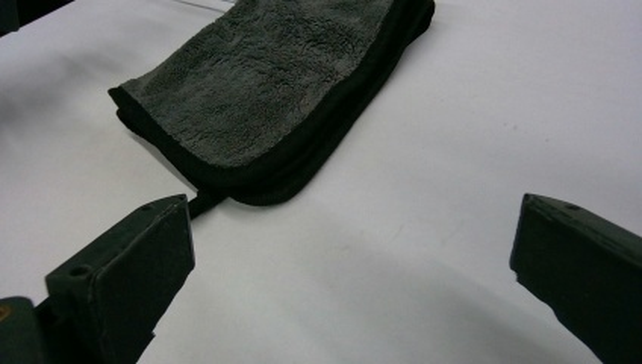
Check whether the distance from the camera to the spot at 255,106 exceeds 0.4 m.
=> nope
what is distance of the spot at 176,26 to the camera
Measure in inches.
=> It's about 13.5 in away.
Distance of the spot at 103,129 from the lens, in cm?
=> Around 25.3 cm.
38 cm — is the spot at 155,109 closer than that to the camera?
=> yep
